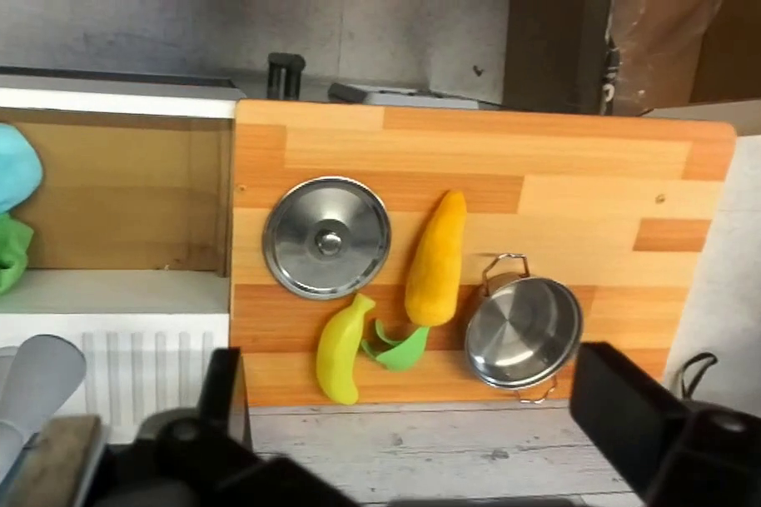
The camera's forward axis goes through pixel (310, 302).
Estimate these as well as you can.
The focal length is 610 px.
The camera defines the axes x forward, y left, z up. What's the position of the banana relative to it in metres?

(0.477, -0.027, -0.025)

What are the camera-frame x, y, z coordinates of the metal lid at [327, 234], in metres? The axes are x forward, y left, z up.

(0.464, -0.015, 0.052)

